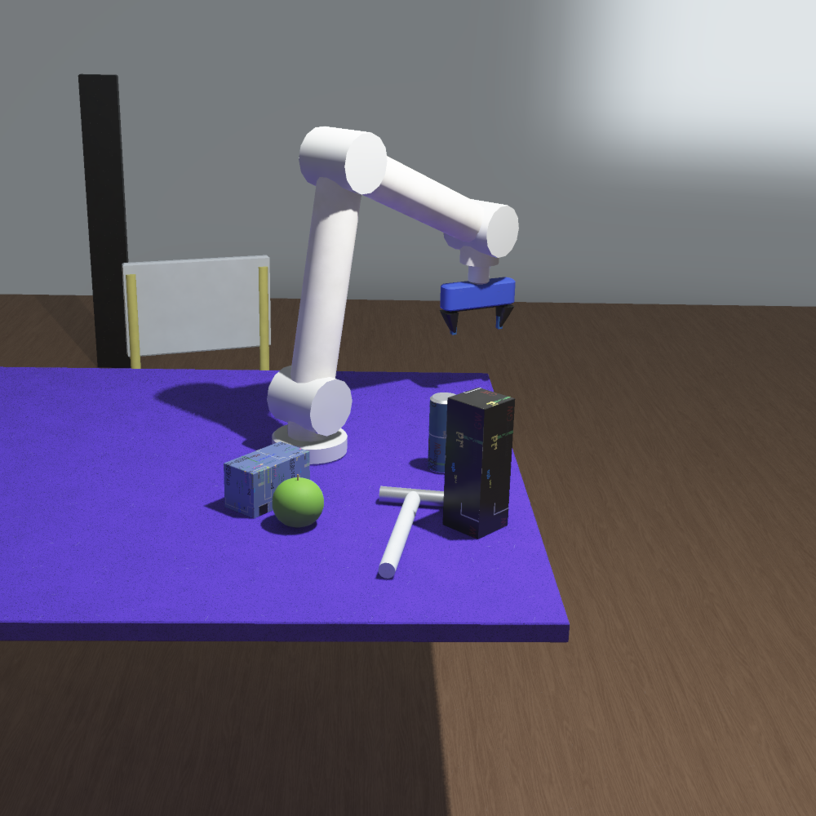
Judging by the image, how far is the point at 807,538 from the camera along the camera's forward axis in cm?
367.4

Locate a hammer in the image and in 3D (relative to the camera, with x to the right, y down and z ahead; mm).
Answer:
(403, 521), at (-7, 172, 1778)

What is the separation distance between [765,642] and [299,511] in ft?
5.796

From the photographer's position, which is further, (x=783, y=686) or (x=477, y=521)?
(x=783, y=686)

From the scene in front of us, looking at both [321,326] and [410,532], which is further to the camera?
[321,326]

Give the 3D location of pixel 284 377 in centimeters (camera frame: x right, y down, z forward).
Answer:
(-21.7, -5.4, 205.4)

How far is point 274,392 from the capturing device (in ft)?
6.738

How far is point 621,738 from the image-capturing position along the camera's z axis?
2.658 metres

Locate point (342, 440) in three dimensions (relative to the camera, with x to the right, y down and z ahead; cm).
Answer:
(-11.6, 5.7, 206.8)

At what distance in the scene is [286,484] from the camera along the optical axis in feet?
5.856

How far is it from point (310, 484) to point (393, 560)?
20.8 cm

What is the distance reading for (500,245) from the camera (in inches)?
89.87

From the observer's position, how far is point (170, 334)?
132.82 inches

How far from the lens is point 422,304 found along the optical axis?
247.78 inches

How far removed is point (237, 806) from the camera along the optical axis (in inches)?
94.59

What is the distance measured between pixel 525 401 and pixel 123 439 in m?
2.882

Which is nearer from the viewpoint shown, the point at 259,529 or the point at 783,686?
the point at 259,529

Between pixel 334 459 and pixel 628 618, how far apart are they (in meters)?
1.415
